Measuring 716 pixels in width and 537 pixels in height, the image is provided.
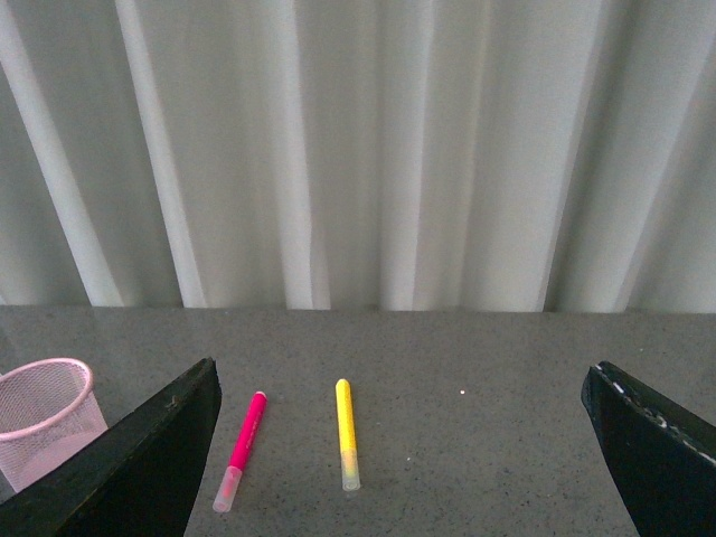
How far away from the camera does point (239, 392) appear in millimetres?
503

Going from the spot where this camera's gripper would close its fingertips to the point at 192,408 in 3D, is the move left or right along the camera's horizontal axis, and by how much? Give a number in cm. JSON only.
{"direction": "left", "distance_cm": 4.0}

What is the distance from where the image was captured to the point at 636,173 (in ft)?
1.780

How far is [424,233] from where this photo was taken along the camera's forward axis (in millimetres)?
592

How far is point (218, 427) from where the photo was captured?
0.457 m

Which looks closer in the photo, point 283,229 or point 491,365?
point 491,365

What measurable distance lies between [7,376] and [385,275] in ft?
1.448

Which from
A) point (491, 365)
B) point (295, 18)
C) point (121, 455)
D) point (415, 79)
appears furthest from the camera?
point (491, 365)

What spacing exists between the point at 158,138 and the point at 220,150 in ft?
0.247

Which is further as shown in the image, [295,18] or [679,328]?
[679,328]

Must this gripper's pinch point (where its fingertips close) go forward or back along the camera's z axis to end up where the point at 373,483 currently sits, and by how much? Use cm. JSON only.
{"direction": "forward", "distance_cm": 29.9}

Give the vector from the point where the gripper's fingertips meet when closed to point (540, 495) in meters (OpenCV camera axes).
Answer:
(0.153, 0.172, 0.288)

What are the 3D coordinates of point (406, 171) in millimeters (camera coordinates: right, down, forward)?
(60, -127, 553)

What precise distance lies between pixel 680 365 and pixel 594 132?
0.998ft

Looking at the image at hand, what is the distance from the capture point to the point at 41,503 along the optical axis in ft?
0.197

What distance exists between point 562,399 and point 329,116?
1.373 ft

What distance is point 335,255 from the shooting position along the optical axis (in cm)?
63.0

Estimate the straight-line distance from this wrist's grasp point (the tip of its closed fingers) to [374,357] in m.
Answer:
0.463

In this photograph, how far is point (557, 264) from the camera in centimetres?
64.8

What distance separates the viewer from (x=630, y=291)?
24.70 inches

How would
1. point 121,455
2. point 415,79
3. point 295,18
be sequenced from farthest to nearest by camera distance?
point 415,79 → point 295,18 → point 121,455

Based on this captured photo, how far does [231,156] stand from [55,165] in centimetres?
20.9

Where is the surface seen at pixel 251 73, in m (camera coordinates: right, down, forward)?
(-0.127, -0.238, 0.526)

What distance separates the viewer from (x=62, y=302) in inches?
27.48

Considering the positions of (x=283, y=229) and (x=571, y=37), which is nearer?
(x=571, y=37)

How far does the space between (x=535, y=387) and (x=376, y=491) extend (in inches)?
8.91

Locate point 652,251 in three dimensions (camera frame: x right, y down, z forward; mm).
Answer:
(414, -32, 621)
